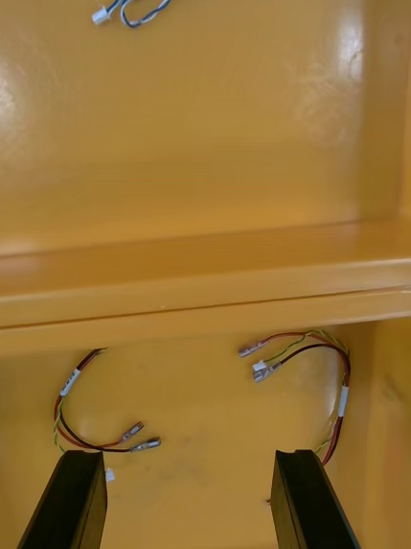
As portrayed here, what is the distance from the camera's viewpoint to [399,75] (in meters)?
0.213

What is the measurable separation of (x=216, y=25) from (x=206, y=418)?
24.5 cm

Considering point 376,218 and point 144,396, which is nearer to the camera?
point 376,218

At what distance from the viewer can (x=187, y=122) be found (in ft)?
0.691

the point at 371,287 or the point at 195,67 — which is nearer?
the point at 371,287

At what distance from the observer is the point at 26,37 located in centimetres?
19.1

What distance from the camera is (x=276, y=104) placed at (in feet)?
0.695

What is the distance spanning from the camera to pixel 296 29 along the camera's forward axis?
0.660ft

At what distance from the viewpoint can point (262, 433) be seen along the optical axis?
0.912ft

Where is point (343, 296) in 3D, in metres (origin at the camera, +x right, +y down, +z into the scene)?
(0.065, 0.010, 0.181)

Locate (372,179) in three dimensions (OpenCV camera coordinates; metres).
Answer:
(0.100, -0.057, 0.229)

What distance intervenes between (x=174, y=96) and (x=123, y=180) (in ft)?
0.178

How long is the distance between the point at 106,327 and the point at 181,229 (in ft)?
0.266

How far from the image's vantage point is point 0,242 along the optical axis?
0.223 metres

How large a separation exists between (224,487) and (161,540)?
0.246 feet

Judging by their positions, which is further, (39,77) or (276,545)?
(276,545)

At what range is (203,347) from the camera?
0.831 ft

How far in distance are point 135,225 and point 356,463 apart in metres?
0.246

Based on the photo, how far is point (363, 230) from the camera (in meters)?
0.219

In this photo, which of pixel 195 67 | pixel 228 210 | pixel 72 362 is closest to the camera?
pixel 195 67

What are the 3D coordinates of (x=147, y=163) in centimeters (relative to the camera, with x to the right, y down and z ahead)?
(-3.4, -6.3, 21.6)

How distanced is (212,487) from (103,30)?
312mm

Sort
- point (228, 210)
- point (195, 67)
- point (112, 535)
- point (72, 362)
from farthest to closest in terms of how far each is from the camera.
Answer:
point (112, 535)
point (72, 362)
point (228, 210)
point (195, 67)
